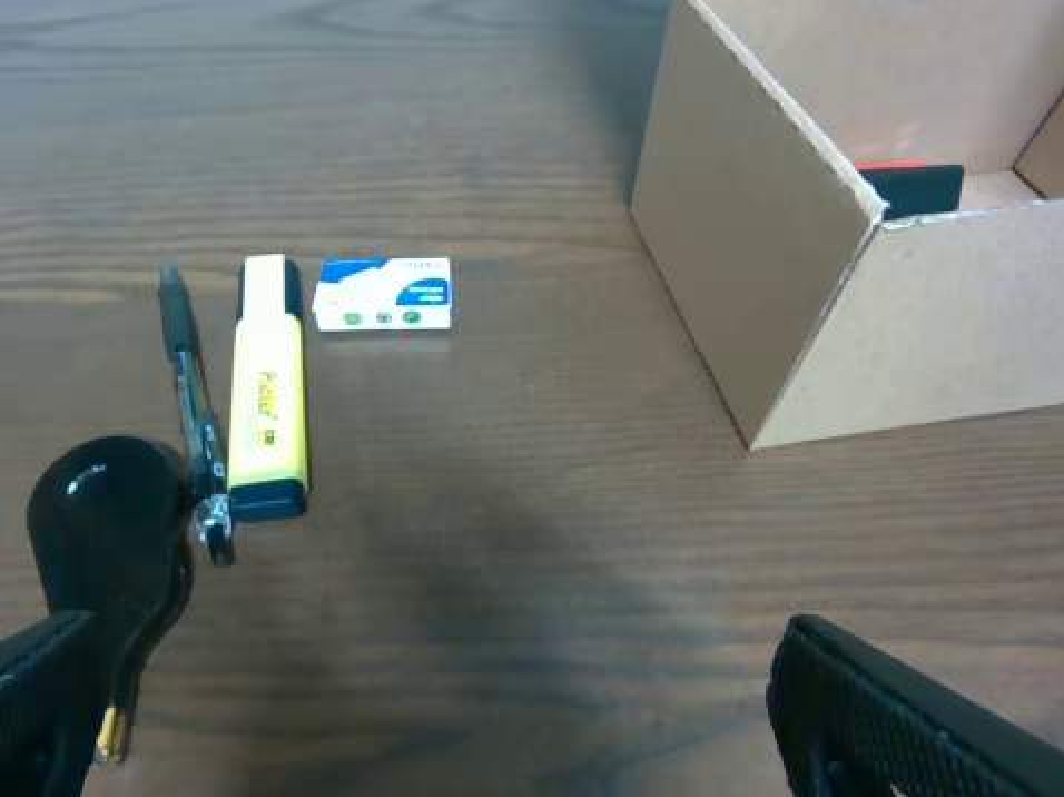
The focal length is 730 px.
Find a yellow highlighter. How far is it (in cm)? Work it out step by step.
Position in the image: (266, 397)
Edge pixels: (233, 389), (304, 386)
Size in pixels = sqrt((304 - 233)^2 + (389 - 386)^2) = 71 px
True size ≈ 2.5 cm
Depth = focal length * true size / size in pixels = 730 * 2.5 / 71 = 25.7 cm
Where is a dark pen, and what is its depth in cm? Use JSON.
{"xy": [212, 522], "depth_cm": 22.5}
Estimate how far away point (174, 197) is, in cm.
34.6
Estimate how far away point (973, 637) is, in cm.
20.6
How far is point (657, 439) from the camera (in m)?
0.25
